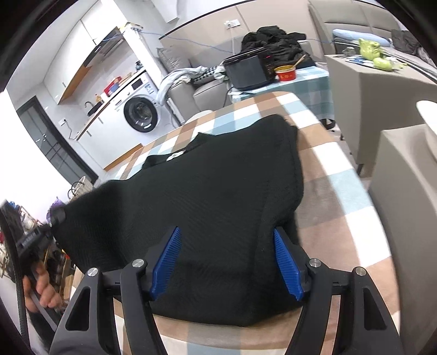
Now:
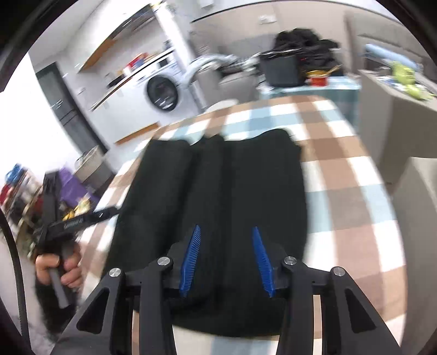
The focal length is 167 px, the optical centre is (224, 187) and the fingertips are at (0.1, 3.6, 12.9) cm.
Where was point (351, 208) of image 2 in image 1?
[322, 201]
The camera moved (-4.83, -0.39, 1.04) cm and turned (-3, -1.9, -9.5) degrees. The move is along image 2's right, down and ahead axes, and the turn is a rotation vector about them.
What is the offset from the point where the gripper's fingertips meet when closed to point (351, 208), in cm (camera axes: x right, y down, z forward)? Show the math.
Same point in image 1: (322, 201)
Lens distortion: too large to triangulate
Depth by eye ≈ 16.8 cm
Right of the camera ≈ 16.3 cm
Down from the camera ≈ 2.7 cm
From the fingertips = (right, down, depth) - fingertips = (16.3, 2.7, 16.8) - (0.1, 3.6, 12.9) = (16.2, -0.9, 3.9) cm
Would closing now pinch that exact spot? no
